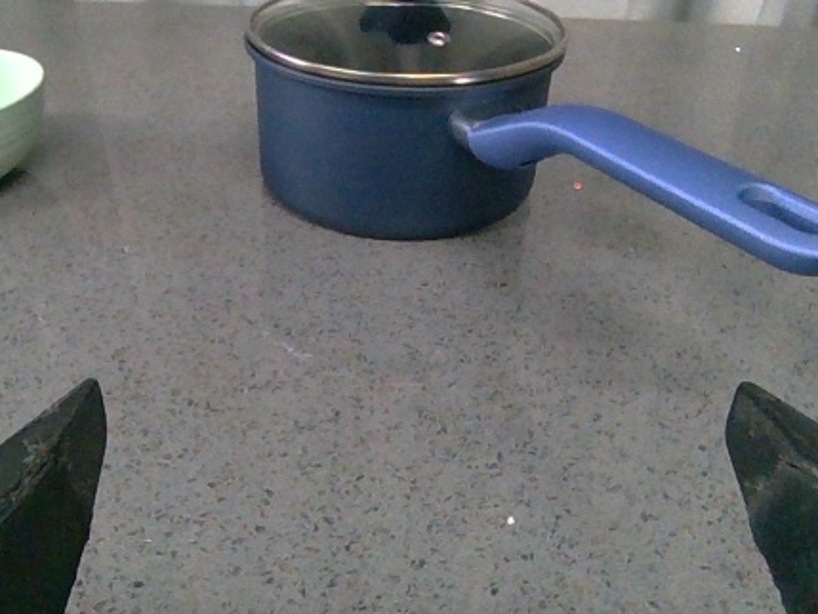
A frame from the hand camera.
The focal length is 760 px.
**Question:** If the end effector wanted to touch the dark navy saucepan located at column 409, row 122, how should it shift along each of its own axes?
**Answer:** The hand-frame displacement from the fingertips to the dark navy saucepan located at column 409, row 122 is 0.9 inches to the right, 2.5 inches down and 10.1 inches forward.

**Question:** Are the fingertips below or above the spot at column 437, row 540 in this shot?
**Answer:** In the shot, the fingertips are above the spot at column 437, row 540.

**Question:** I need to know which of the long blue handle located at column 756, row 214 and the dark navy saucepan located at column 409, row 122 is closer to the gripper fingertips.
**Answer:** Of the two candidates, the long blue handle located at column 756, row 214 and the dark navy saucepan located at column 409, row 122, the one nearest the TCP is the long blue handle.

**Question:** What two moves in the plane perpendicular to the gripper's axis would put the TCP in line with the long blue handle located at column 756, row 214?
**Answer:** Aligning the claw with the long blue handle located at column 756, row 214 in the gripper's own frame takes 4.6 inches to the right and 1.5 inches down.

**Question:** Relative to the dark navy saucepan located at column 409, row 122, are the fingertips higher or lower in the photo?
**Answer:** In the photo, the fingertips appear lower than the dark navy saucepan located at column 409, row 122.

